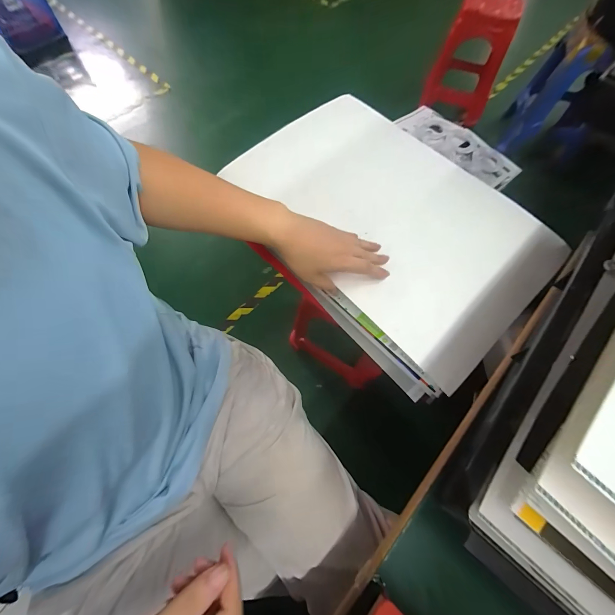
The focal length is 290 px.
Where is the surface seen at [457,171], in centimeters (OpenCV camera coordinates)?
(29.0, -26.3, 55.4)

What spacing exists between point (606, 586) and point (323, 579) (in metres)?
0.293

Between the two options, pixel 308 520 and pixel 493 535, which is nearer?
pixel 493 535

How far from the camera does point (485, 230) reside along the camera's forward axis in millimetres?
512

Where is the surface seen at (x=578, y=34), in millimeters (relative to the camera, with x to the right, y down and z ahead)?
(1161, -1169, 1223)

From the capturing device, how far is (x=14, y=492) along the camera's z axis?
21.9 centimetres

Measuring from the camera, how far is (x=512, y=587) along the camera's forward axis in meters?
0.216

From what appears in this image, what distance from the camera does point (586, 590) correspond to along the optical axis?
21.3 cm

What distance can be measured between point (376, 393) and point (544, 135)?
67.50 inches

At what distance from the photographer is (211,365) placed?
0.458m

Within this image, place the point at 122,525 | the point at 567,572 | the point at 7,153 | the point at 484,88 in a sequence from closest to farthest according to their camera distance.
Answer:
the point at 7,153 → the point at 567,572 → the point at 122,525 → the point at 484,88

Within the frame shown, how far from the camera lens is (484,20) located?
1343 millimetres

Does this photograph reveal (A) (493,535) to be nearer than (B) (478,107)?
Yes

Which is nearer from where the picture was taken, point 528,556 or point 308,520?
point 528,556

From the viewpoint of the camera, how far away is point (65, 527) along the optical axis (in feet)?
0.964

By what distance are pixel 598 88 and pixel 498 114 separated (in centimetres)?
45.3

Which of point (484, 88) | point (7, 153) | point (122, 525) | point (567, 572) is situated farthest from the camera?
point (484, 88)

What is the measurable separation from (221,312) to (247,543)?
87.7 centimetres

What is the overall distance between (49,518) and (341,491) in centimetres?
32.0

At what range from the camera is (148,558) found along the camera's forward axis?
1.216ft

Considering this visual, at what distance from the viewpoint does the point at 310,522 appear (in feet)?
1.211

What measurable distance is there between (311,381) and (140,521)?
31.03 inches

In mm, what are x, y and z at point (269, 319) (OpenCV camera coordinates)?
(-159, 50, 1207)
